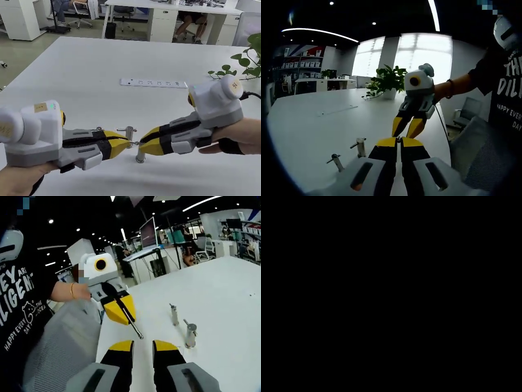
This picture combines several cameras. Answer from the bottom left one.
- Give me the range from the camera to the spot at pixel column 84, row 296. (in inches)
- I'd say 11.1 inches.
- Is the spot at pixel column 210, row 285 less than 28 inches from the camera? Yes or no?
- Yes
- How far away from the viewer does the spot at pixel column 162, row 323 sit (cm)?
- The depth is 26.1 centimetres.
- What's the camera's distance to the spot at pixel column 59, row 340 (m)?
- The depth is 0.211 metres.
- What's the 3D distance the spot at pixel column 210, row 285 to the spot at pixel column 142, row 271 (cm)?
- ~171.0 centimetres
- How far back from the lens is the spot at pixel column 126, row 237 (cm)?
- 439.5 centimetres, roughly.
